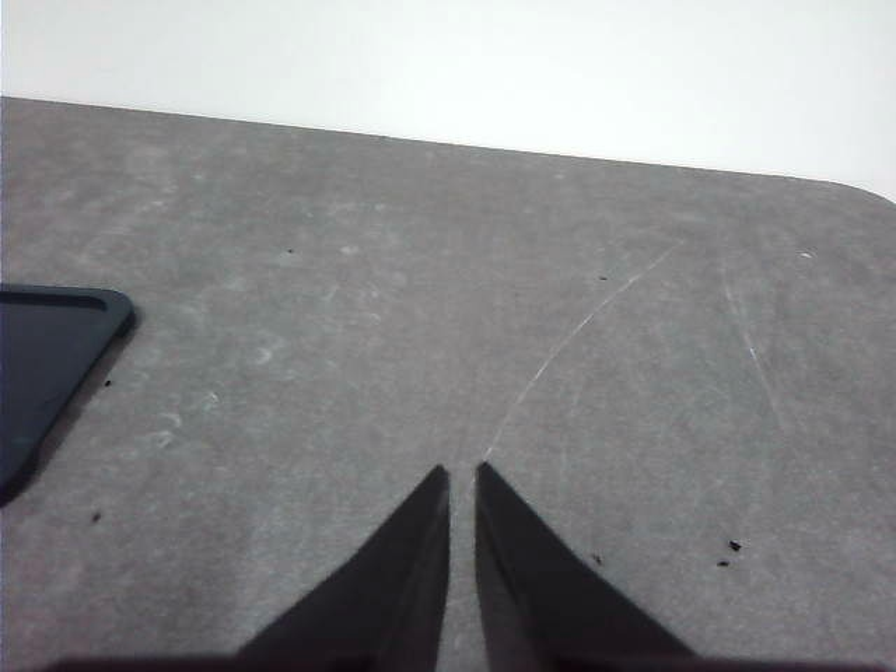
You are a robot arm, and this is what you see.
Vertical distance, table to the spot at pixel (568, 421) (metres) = 0.000
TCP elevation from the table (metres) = 0.118
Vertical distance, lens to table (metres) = 0.210
